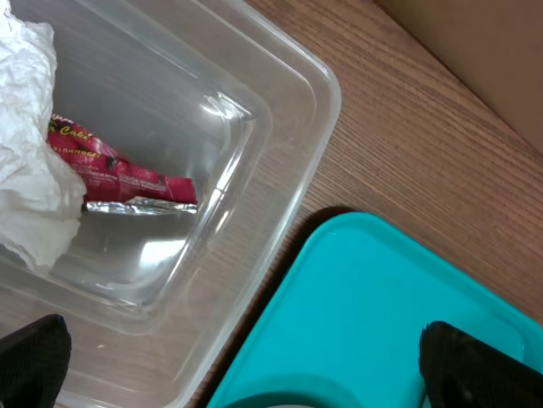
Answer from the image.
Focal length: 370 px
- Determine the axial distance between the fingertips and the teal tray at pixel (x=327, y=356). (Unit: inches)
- 6.0in
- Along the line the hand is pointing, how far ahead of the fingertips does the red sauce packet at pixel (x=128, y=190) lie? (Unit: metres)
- 0.128m
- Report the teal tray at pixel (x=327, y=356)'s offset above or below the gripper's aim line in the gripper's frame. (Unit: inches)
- Down: 7.0in
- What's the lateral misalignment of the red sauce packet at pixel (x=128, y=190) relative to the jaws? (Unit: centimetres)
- Left: 7.0cm
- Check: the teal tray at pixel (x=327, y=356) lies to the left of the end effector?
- No
